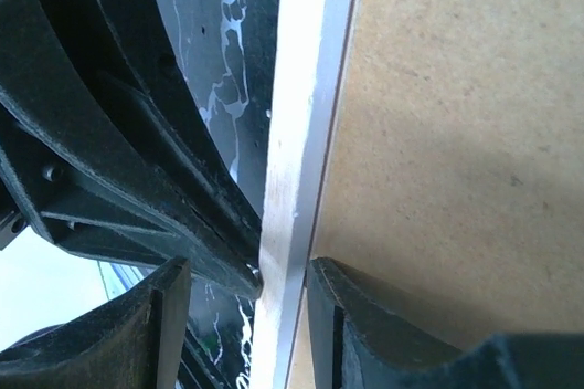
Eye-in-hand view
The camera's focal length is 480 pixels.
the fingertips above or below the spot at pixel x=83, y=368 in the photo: Above.
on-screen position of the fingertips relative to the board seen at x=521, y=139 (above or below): Below.
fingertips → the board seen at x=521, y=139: 9 cm.
